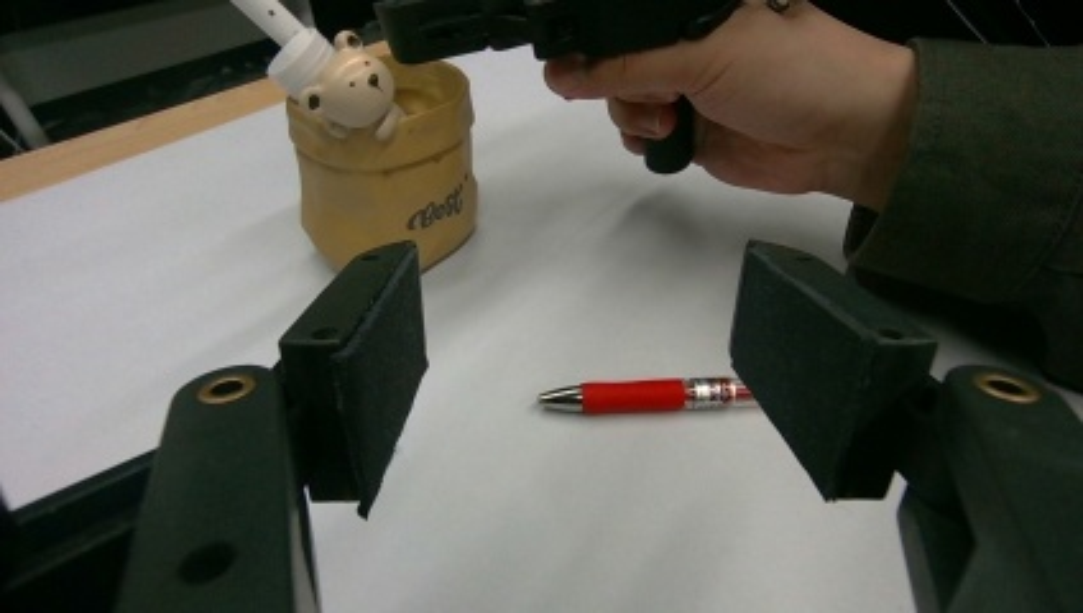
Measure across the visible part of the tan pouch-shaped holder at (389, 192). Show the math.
Real span ≈ 7.3 cm
Opposite edges: (301, 168), (471, 157)
Apparent span = √((471 − 301)² + (168 − 157)²) = 170 px
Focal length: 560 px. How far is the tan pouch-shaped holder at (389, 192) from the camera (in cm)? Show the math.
Distance from the camera = focal length × real span / apparent span = 560 × 7.3 / 170 = 24.0 cm
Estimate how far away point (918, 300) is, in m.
0.256
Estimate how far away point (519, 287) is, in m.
0.263
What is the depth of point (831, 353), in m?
0.081
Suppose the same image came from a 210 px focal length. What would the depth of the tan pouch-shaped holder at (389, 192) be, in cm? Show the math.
Distance from the camera = focal length × real span / apparent span = 210 × 7.3 / 170 = 9.0 cm
